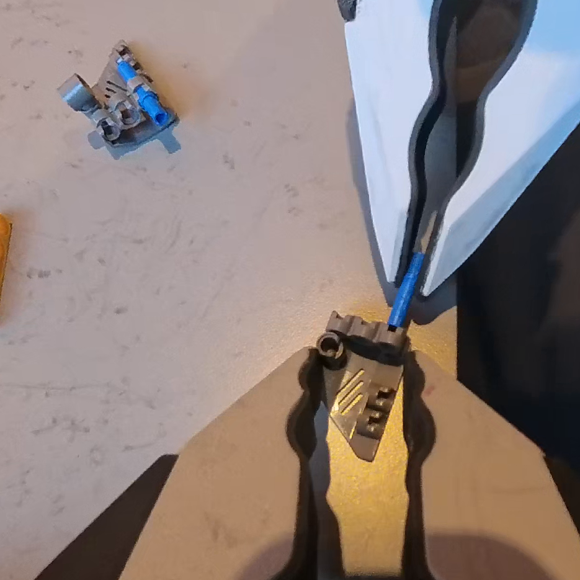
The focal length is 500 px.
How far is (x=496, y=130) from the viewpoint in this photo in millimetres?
126

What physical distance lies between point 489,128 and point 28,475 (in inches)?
6.27

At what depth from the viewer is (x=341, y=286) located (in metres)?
0.17

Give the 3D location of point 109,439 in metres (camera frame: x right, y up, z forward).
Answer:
(-0.053, -0.047, 0.154)

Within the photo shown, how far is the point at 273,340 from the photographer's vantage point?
160mm

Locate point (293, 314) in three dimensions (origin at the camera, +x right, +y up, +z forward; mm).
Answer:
(2, -10, 163)

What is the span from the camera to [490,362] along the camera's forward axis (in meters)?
0.24

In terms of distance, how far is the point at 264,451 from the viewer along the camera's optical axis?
3.61 inches

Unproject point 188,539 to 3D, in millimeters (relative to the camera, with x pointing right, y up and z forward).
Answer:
(-15, -39, 73)

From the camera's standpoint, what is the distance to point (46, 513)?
147mm

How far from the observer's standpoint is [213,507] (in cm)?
8.0

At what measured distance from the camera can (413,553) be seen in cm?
6.7

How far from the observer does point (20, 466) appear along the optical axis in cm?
15.4
